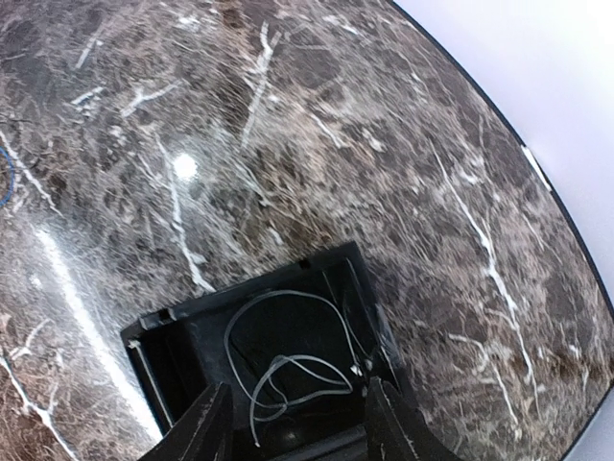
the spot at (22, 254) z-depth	25 cm
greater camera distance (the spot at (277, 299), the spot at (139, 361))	The spot at (277, 299)
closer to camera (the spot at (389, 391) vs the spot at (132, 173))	The spot at (389, 391)
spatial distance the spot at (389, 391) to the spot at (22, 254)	34 cm
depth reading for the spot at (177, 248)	26 cm
